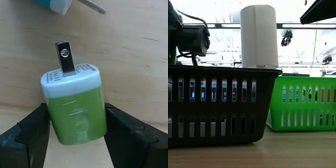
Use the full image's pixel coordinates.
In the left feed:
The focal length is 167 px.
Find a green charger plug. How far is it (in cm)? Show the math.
Pixel: (75, 109)
Endpoints: (61, 42), (85, 142)
Size in the image = sqrt((85 - 61)^2 + (142 - 42)^2) = 103 px
True size: about 5.2 cm
Depth = focal length * true size / size in the image = 167 * 5.2 / 103 = 8.4 cm
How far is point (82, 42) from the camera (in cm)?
9.5
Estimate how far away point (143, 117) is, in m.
0.106
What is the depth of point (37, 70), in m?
0.100
